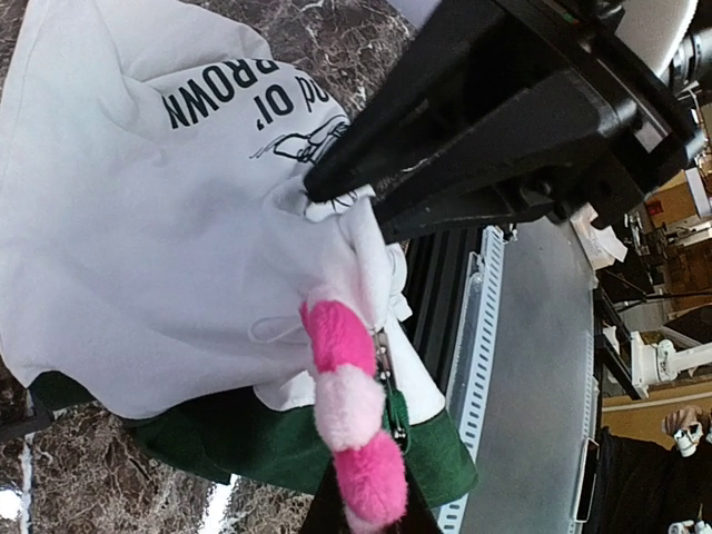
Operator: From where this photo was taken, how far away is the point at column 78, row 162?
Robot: About 7.3 inches
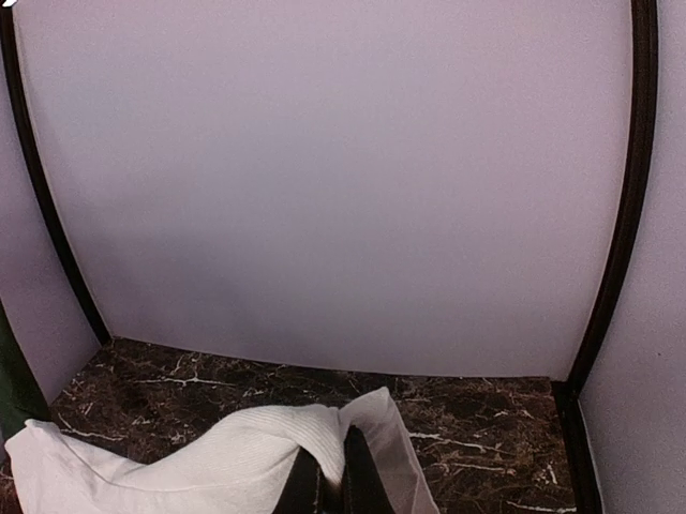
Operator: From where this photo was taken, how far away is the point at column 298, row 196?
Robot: About 23.0 inches
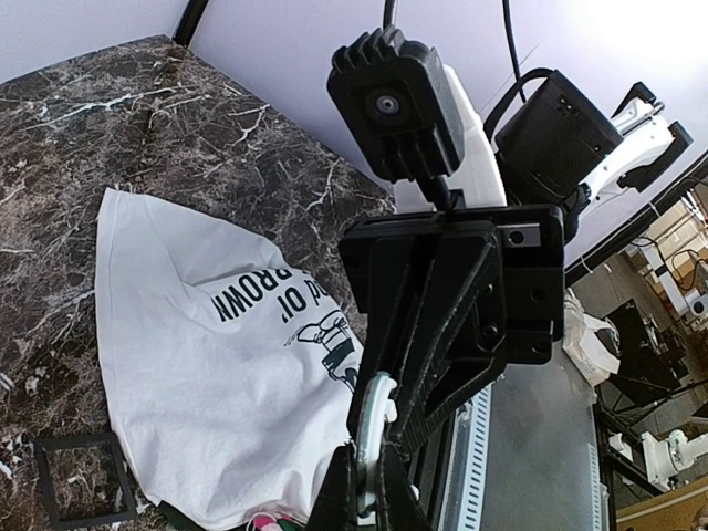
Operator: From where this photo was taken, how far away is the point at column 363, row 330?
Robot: About 18.7 inches
